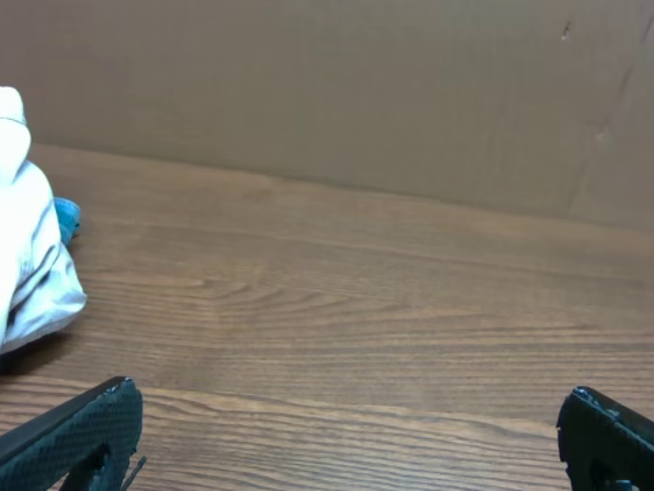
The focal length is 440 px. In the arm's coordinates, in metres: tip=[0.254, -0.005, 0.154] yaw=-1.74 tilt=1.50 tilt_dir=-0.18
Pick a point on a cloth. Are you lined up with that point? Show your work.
Cloth: pixel (0, 292)
Spot straight below the gripper: below the picture
Offset right in the picture ≈ -0.179 m
Offset up in the picture ≈ 0.129 m
Picture right, in the arm's axes = (cos(yaw), sin(yaw)) = (cos(-1.74), sin(-1.74)) = (-0.168, -0.986)
Picture up, in the arm's axes = (-sin(yaw), cos(yaw)) = (0.986, -0.168)
Move = offset right * picture right + offset up * picture up = -0.179 * (-0.168, -0.986) + 0.129 * (0.986, -0.168) = (0.157, 0.155) m
Goal = tip + move = (0.254, -0.005) + (0.157, 0.155) = (0.411, 0.150) m
Length of the move = sqrt(0.157^2 + 0.155^2) = 0.221 m
Lined up (within 0.02 m)? 0.221 >= 0.02, so no
